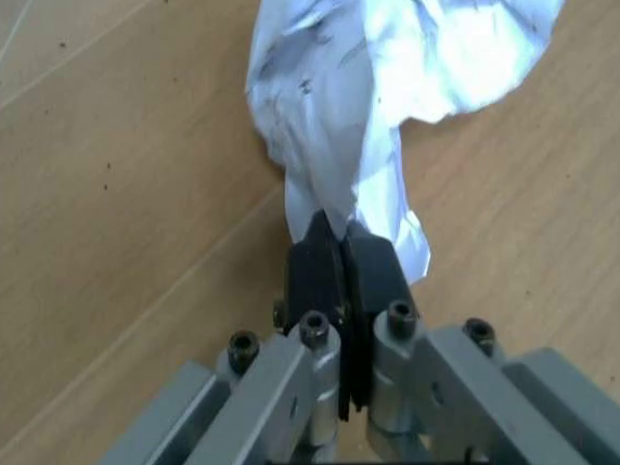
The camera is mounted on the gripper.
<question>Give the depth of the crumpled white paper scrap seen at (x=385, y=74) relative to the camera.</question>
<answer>12.7 cm</answer>
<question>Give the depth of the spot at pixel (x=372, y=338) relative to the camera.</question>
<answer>9.5 cm</answer>
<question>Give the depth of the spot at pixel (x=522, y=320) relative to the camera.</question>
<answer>14.6 cm</answer>
